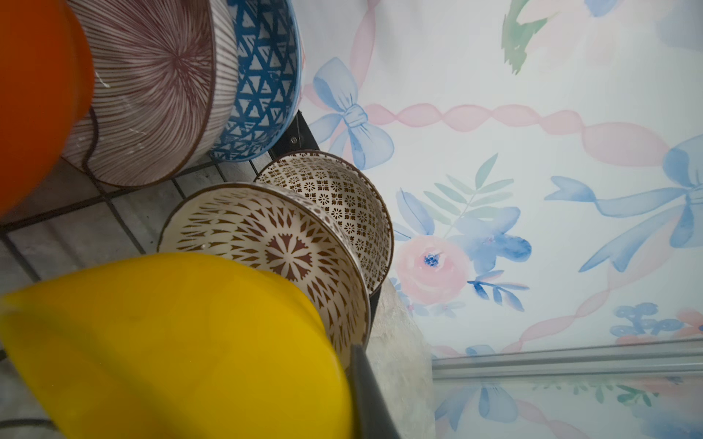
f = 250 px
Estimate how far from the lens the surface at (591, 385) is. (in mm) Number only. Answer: 401
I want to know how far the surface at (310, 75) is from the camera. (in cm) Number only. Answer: 32.2
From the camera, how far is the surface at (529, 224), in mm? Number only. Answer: 347
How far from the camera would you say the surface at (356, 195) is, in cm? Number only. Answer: 16.7
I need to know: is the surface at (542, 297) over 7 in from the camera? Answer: yes
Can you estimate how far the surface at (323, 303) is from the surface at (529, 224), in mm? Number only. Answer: 345
